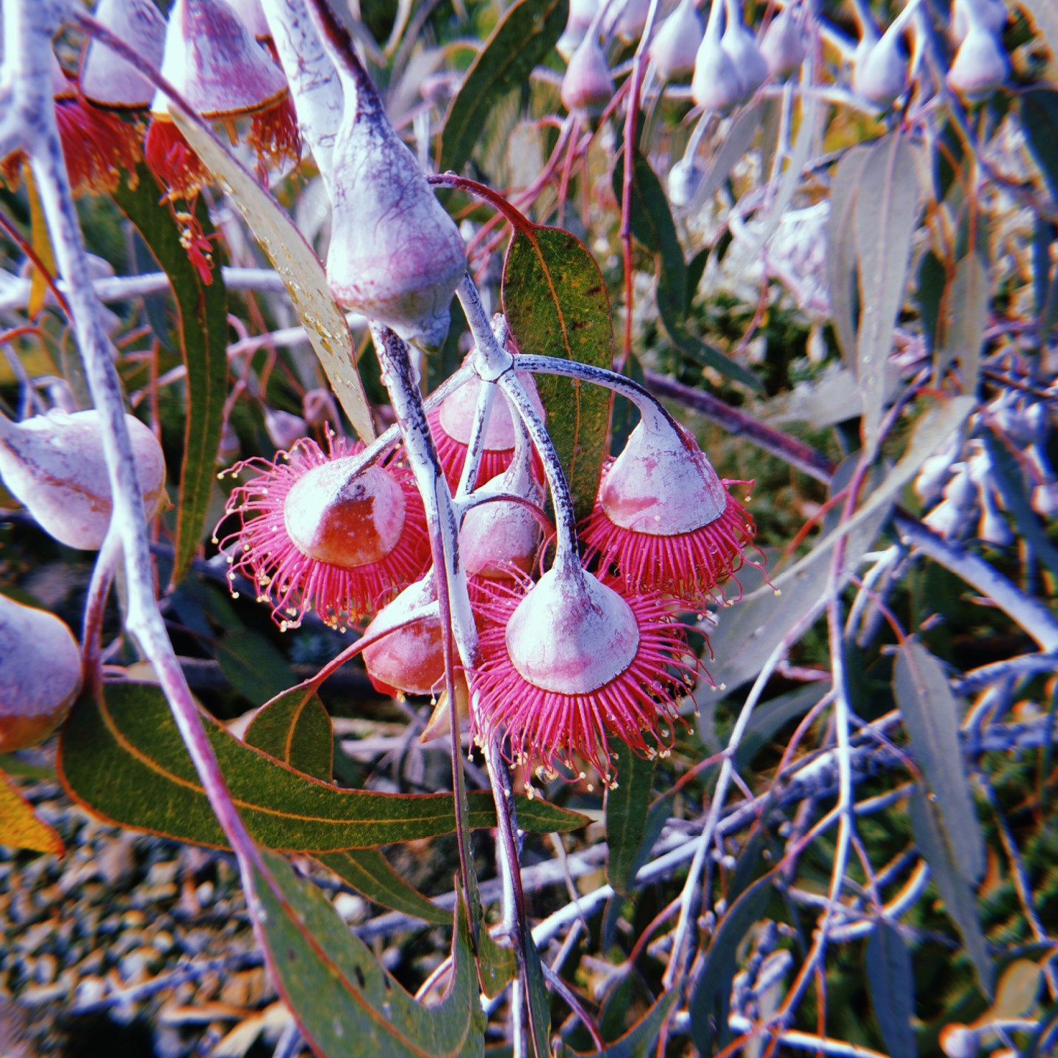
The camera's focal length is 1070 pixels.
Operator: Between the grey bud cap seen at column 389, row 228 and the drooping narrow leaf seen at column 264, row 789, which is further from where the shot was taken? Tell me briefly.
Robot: Farther: the drooping narrow leaf
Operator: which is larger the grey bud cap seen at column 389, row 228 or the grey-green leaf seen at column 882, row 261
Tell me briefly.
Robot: The grey-green leaf, in real size.
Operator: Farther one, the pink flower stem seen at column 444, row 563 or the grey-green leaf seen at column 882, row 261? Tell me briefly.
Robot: The grey-green leaf is farther.
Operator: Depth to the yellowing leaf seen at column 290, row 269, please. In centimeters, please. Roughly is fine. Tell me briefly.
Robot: It's 15 cm away.
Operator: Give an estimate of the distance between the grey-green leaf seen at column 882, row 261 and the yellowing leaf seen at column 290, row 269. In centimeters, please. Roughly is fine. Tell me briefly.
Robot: Around 21 cm.
